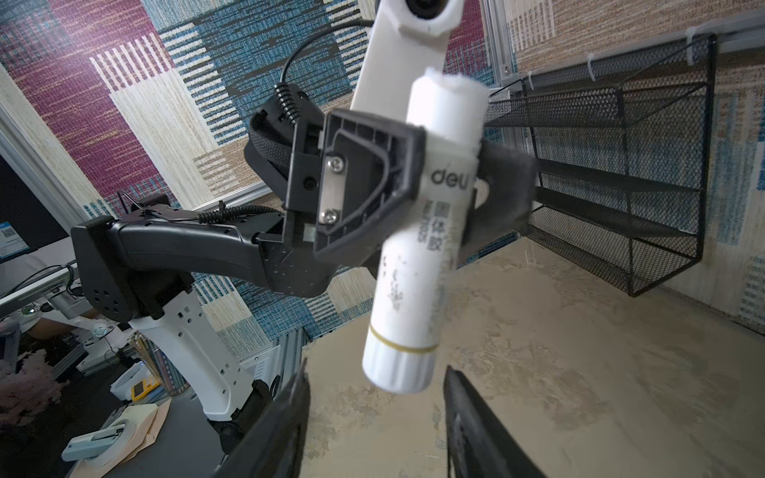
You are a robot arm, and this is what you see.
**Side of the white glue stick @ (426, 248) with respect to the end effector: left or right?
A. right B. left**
A

